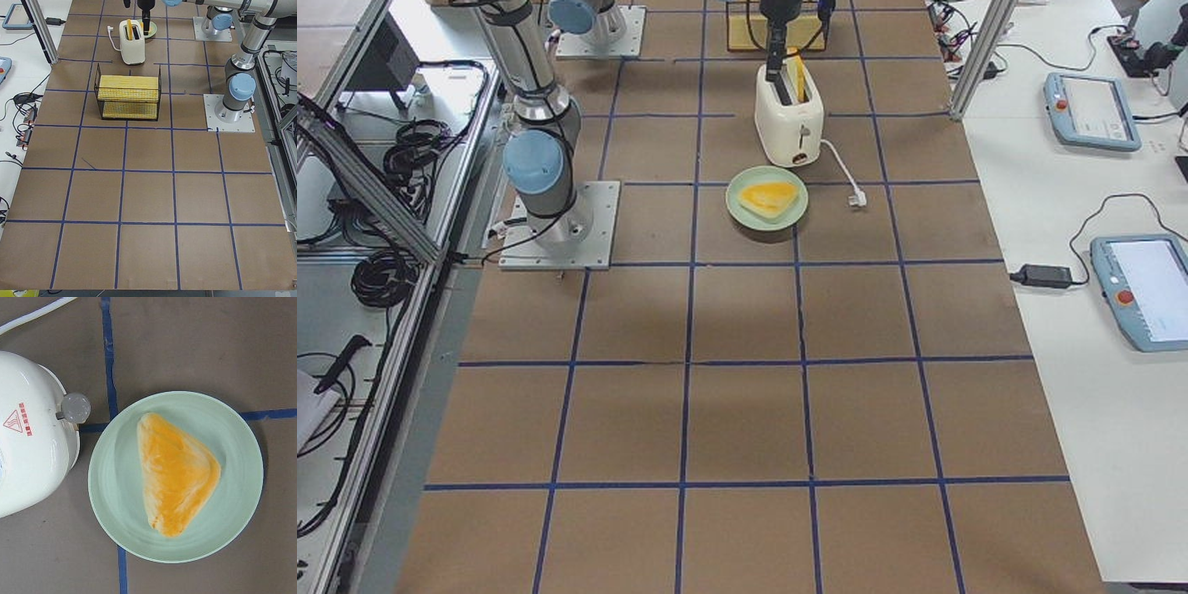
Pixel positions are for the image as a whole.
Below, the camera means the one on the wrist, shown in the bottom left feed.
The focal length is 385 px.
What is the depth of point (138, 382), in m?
0.438
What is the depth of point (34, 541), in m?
0.481
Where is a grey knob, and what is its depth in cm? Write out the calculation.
Pixel: (75, 404)
Opposite edges: (61, 402), (89, 415)
Size in the image = sqrt((89 - 61)^2 + (415 - 402)^2) = 31 px
True size ≈ 2.5 cm
Distance from the camera = focal length * true size / size in the image = 385 * 2.5 / 31 = 31.0 cm
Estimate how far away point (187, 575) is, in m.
0.490
